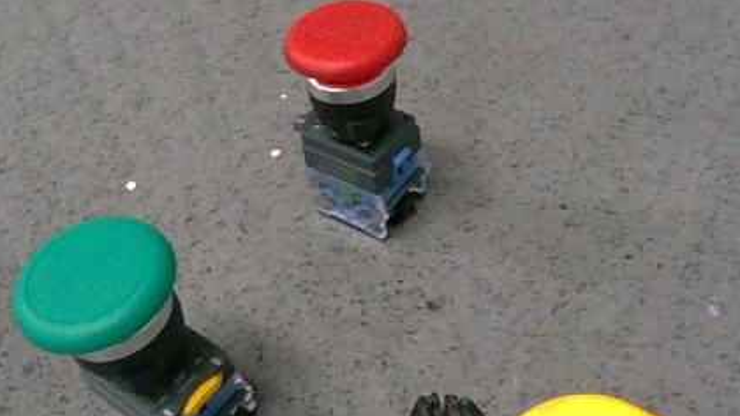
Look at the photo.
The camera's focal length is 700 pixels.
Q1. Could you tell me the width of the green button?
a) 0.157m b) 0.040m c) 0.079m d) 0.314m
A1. b

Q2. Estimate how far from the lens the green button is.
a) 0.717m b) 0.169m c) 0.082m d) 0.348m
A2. b

